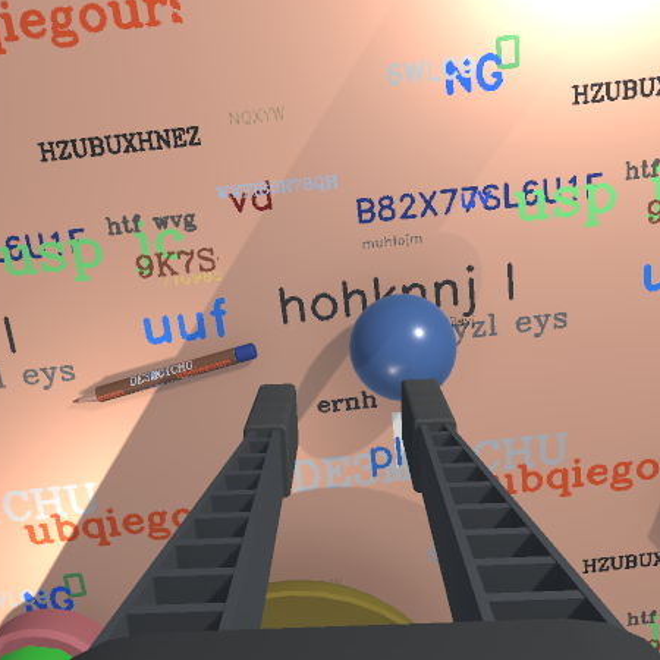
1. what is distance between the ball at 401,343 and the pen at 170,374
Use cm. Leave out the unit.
14
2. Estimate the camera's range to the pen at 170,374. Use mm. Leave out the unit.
335
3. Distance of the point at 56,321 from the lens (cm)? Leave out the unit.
34
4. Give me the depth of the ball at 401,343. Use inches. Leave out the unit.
11
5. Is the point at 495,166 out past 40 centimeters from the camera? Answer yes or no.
no
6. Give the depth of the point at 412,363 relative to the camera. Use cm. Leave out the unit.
28
